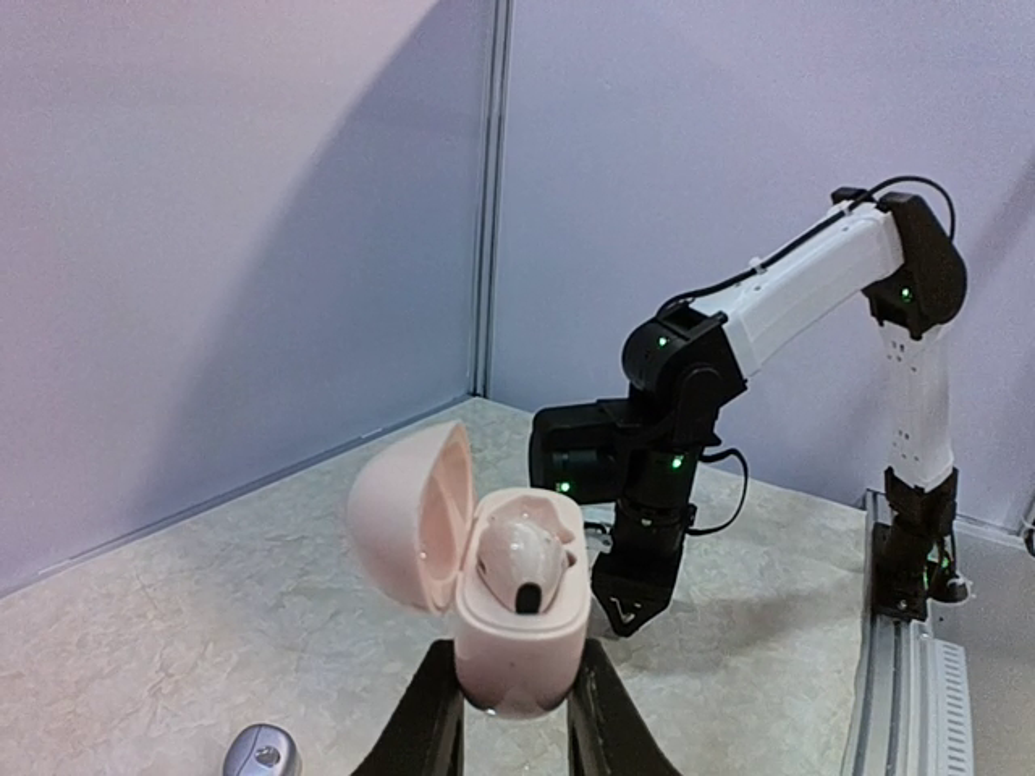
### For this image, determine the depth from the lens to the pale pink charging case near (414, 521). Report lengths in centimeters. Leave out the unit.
7.4

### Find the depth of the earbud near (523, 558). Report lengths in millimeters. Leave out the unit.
77

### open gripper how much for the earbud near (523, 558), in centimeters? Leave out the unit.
1.3

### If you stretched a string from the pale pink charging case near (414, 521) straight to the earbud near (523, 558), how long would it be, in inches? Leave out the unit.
0.7

